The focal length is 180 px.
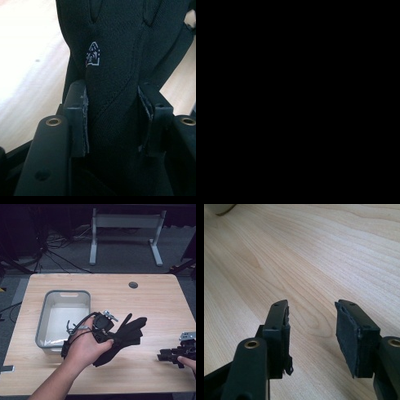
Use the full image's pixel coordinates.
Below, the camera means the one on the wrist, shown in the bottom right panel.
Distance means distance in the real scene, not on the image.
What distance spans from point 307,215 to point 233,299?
132mm

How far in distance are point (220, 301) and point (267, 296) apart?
0.213 feet

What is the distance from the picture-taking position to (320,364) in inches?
5.44

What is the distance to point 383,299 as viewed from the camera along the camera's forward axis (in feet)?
0.462

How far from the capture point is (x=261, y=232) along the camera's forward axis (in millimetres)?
234

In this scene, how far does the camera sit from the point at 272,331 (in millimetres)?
72

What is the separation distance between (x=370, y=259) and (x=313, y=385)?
0.117 metres

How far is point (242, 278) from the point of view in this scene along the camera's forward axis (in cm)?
21.1

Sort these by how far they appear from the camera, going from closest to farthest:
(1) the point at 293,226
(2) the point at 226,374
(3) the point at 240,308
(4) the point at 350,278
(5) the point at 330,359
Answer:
(2) the point at 226,374 < (5) the point at 330,359 < (4) the point at 350,278 < (3) the point at 240,308 < (1) the point at 293,226

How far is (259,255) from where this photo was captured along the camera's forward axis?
8.54 inches

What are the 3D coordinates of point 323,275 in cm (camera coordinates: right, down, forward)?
(2.1, -2.5, 17.0)

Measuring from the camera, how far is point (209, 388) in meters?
0.059

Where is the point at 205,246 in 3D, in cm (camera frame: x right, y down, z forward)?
(-15.1, -8.8, 27.5)

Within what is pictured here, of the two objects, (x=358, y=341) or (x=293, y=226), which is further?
(x=293, y=226)

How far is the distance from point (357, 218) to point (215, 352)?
0.656 ft

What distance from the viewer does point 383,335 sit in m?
0.131

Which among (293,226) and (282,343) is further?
(293,226)

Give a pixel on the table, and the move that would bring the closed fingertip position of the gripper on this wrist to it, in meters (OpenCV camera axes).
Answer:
[377, 256], offset (0.060, -0.046, 0.045)
